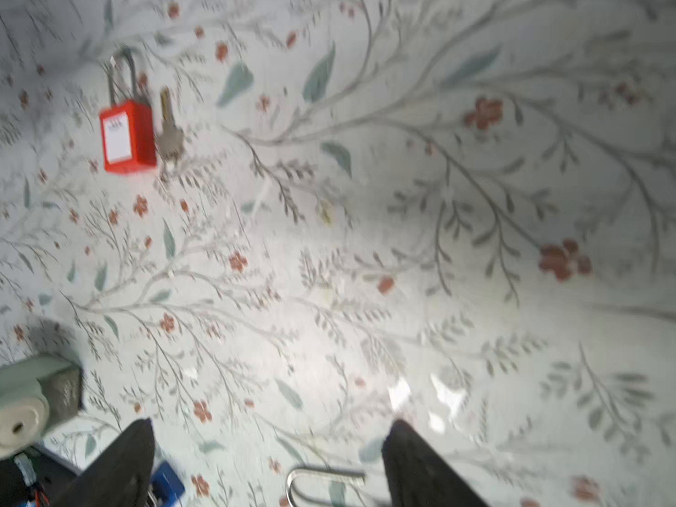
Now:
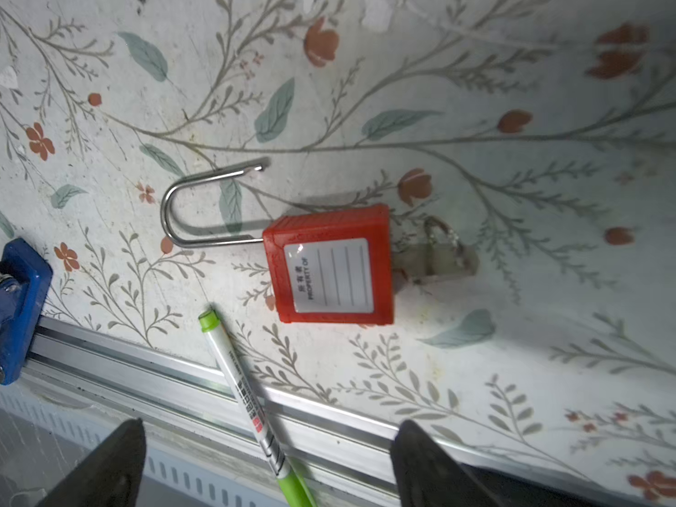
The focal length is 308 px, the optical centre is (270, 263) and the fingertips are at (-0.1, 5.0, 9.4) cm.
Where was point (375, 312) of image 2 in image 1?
out of view
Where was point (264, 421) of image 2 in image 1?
out of view
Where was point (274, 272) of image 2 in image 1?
out of view
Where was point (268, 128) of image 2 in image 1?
[368, 458]
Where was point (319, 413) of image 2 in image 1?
out of view
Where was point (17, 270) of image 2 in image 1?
[160, 488]
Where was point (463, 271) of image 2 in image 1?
out of view
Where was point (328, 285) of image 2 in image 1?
out of view
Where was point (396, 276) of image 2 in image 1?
out of view
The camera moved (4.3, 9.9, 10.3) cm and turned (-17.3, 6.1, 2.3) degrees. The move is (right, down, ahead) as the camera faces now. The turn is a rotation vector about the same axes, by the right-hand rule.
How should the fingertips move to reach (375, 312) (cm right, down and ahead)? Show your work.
Match in image 1: out of view, so can't triangulate
Depth by eye ≈ 11.2 cm
Right of the camera = (x - centre x) · depth / focal length = (375 - 270) · 11.2 / 308 = 3.8 cm
Down from the camera = (y - centre y) · depth / focal length = (312 - 263) · 11.2 / 308 = 1.8 cm
From the fingertips = (right, down, depth) - fingertips = (3.8, 1.8, 11.2) - (-0.1, 5.0, 9.4) = (3.9, -3.2, 1.8) cm
Is that point where the fingertips would close? no
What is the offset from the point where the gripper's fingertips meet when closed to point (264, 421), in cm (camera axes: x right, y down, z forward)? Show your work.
Match in image 1: out of view, so can't triangulate
Depth by eye ≈ 17.1 cm
Right of the camera ≈ -0.3 cm
Down from the camera ≈ 8.3 cm
From the fingertips = (right, down, depth) - fingertips = (-0.3, 8.3, 17.1) - (-0.1, 5.0, 9.4) = (-0.2, 3.3, 7.7) cm
Is that point where the fingertips would close? no
